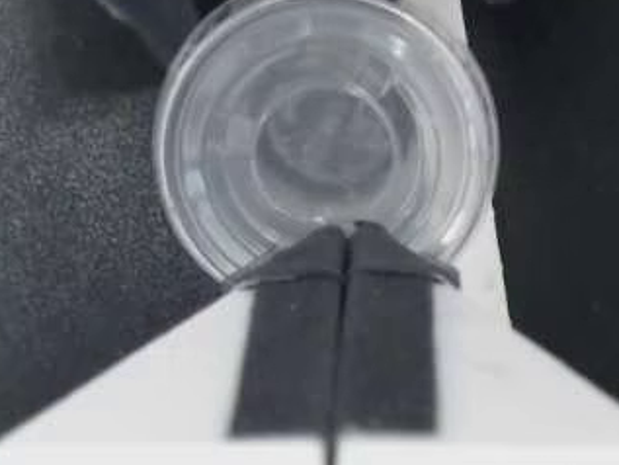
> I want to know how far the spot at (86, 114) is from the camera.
217 mm.
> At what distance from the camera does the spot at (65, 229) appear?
214 mm.
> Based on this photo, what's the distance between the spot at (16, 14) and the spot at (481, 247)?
93 mm.
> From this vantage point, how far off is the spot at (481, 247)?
200 mm.
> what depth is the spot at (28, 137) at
218 mm.
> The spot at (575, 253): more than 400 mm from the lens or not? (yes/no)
No.
